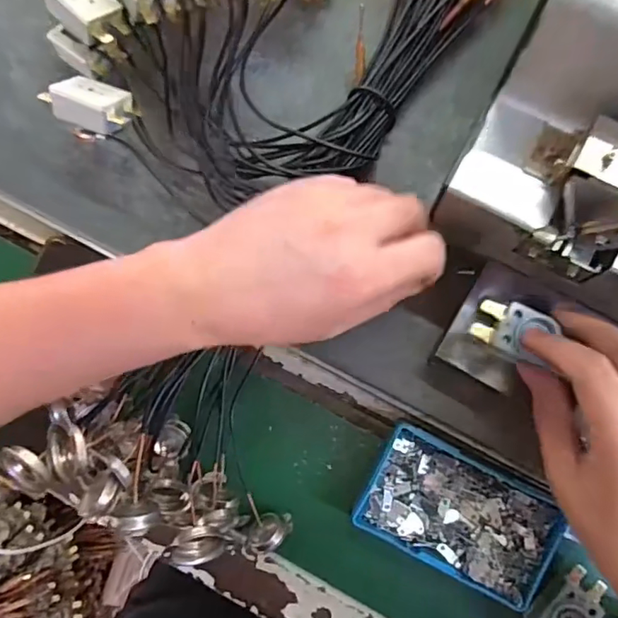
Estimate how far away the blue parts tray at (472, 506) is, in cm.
33.1
